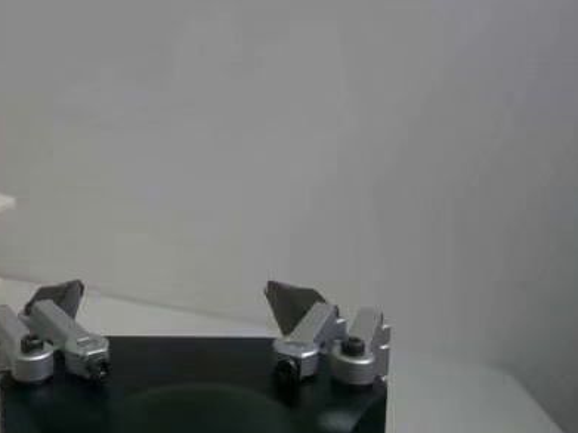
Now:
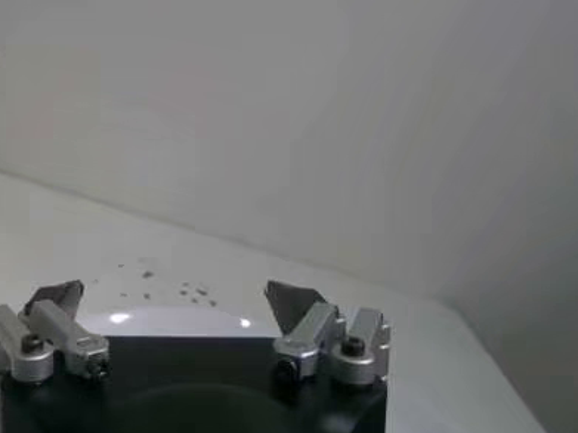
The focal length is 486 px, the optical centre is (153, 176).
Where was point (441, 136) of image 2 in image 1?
[464, 195]
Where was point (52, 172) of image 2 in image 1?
[75, 270]
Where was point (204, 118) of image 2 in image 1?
[221, 203]
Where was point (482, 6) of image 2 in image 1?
[483, 66]
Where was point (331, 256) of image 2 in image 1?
hidden
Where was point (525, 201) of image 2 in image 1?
[564, 252]
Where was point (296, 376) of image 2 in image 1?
on the gripper
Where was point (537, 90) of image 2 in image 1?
[554, 141]
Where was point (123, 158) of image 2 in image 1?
[145, 250]
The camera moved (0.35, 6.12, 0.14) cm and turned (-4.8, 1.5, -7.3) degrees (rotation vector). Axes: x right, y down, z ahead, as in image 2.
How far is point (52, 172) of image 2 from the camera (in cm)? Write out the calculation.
Match in image 1: (75, 270)
Lens distortion: small
Without the rotation = (75, 270) rotated by (4.8, -1.5, 7.3) degrees = (54, 217)
Disparity in y = 217 − 172 = 45 px
Pixels from centre = 217 − 176 = 41 px
Depth = (focal length × move down − pixels from centre × move ahead) ÷ disparity = (486 × 6.12 − 41 × 0.14) ÷ 45 = (2974.32 − 5.74) ÷ 45 = 2968.58 ÷ 45 = 66.0 cm
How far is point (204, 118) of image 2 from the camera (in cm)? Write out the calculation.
Match in image 1: (221, 203)
Lens distortion: small
Without the rotation = (221, 203) rotated by (4.8, -1.5, 7.3) degrees = (207, 170)
Disparity in y = 170 − 118 = 52 px
Pixels from centre = 170 − 176 = -6 px
Depth = (focal length × move down − pixels from centre × move ahead) ÷ disparity = (486 × 6.12 − (-6) × 0.14) ÷ 52 = (2974.32 − (-0.84)) ÷ 52 = 2975.16 ÷ 52 = 57.2 cm
